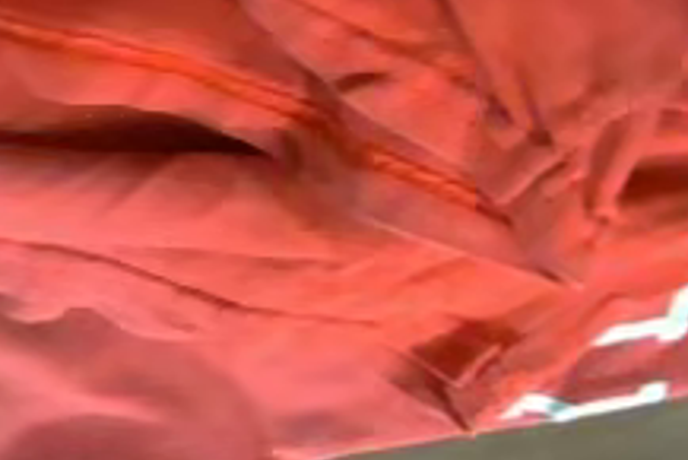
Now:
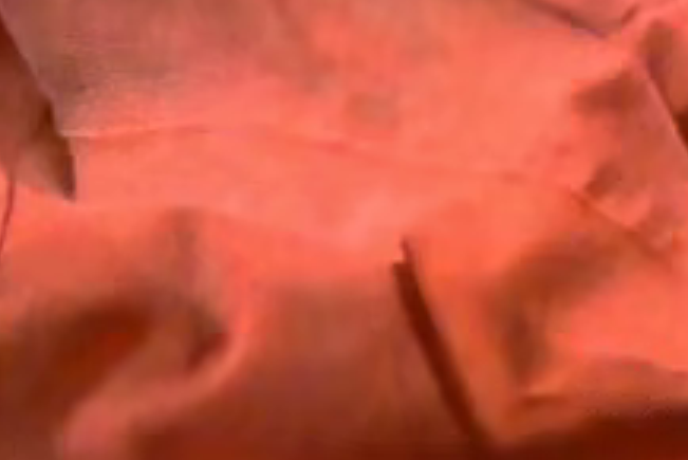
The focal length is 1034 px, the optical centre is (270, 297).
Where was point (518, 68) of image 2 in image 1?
out of view
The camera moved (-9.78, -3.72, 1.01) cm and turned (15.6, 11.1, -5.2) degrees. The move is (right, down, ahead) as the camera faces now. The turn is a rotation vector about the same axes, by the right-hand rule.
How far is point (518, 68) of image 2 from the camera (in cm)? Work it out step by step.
Same point in image 1: out of view, so can't triangulate
Depth by eye ≈ 15.2 cm
